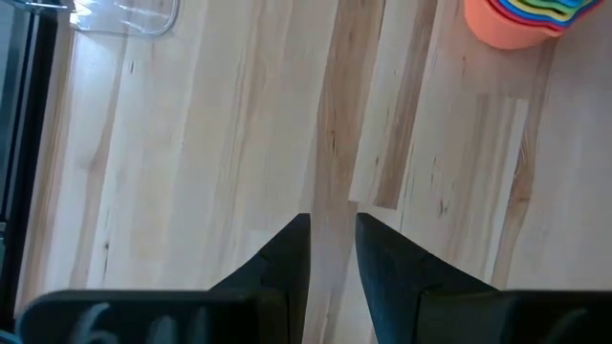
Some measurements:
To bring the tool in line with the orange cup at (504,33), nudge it right.
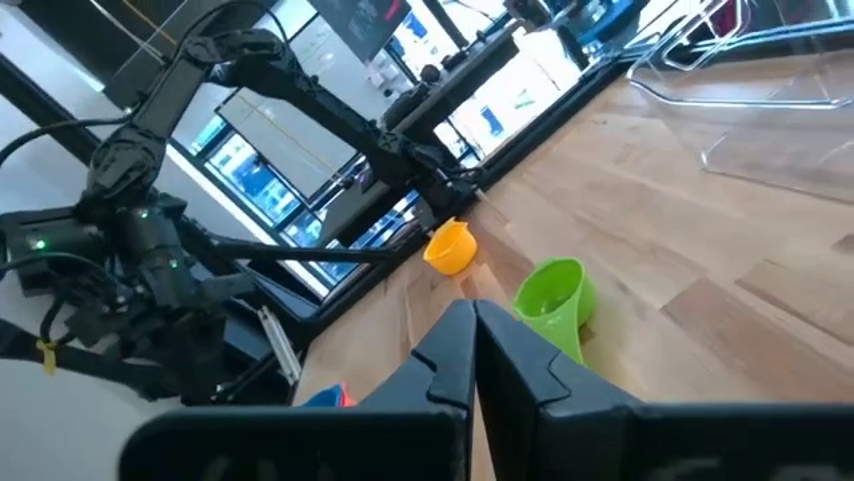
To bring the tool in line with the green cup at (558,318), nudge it right.
